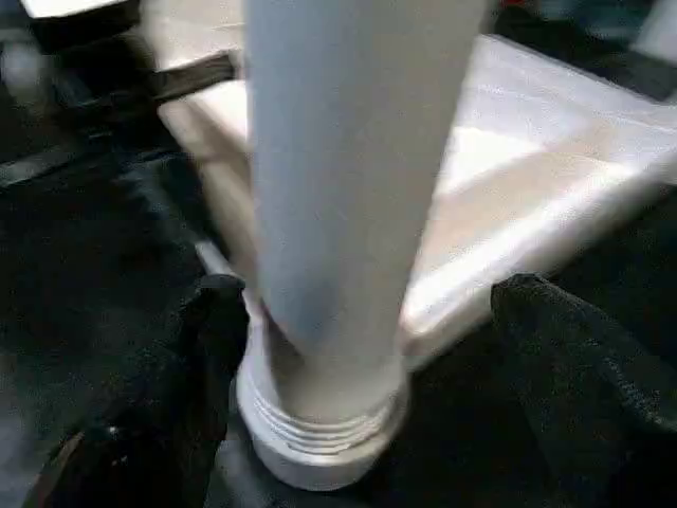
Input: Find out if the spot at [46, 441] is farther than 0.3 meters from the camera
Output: No
